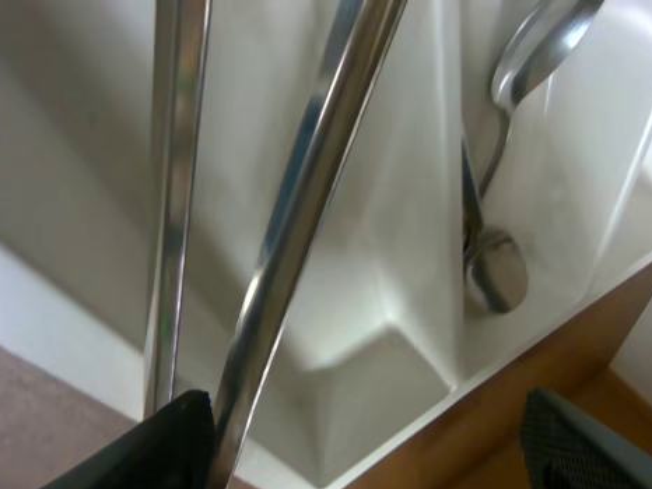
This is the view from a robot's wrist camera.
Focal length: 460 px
Query: If the image is given a quarter turn clockwise, would the metal spoon at column 554, row 27 end up below or above the shiny metal handle at column 302, row 196?
1: above
2: below
Result: 2
Query: Is it correct to say that the shiny metal handle at column 302, row 196 sits nearer to the camera than the metal spoon at column 554, row 27?
1: no
2: yes
Result: 2
Query: With pixel x growing to the right, is the x of the shiny metal handle at column 302, row 196 minus the x of the metal spoon at column 554, row 27 positive or negative?
1: positive
2: negative
Result: 2
Query: Which direction should the metal spoon at column 554, row 27 be pushed, toward the camera or away from the camera, so it ends up the same distance from the lens as the shiny metal handle at column 302, row 196?
1: toward the camera
2: away from the camera
Result: 1
